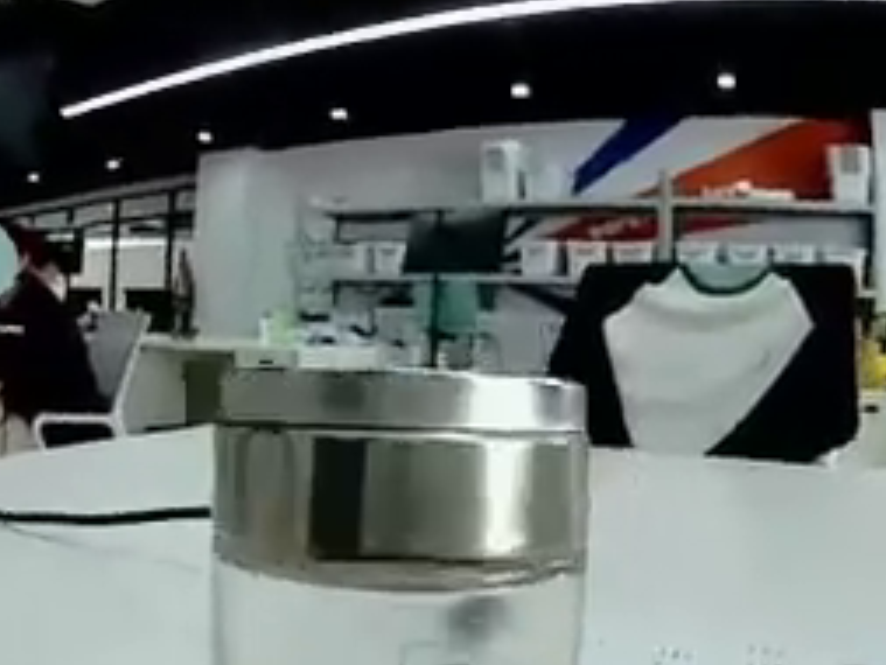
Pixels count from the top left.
gripper aperture needed for the shiny metal cap located at (341, 463)? [cm] Number only. 2.2
how long is the shiny metal cap located at (341, 463) actually, not in the image
[cm] Number only. 4.7
